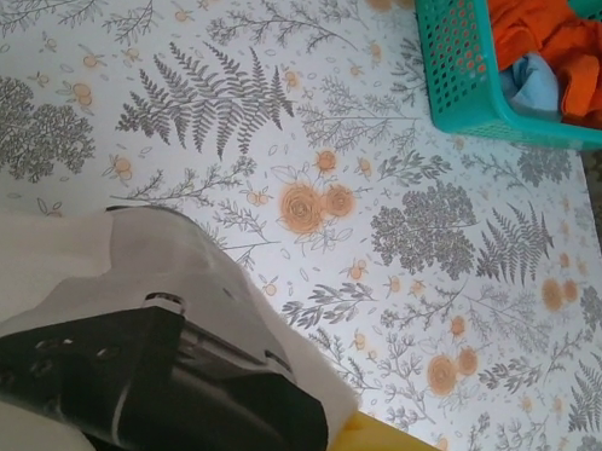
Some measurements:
1. Depth to point (515, 126), please. [cm]
45.6 cm
2. Work out how far point (388, 58) is from the camera's viewpoint. [cm]
51.1 cm
3. How far does point (308, 201) lie from the point of view of this shot? [cm]
42.3 cm
4. Which is farther from the spot the photo was taken from, point (364, 91) or point (596, 86)?
Point (596, 86)
